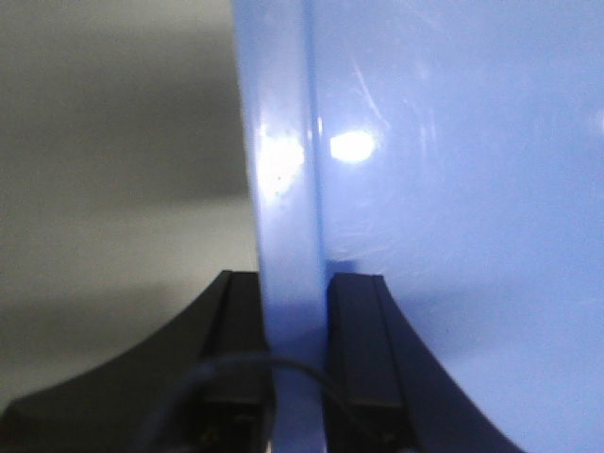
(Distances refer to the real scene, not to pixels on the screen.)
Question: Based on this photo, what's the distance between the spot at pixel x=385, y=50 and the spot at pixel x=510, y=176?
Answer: 5.0 centimetres

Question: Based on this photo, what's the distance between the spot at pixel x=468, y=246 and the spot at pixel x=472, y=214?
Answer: 1.0 centimetres

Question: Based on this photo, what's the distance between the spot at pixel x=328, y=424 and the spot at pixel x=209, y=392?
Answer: 2.4 centimetres

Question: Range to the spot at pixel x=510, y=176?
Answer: 13.2 centimetres

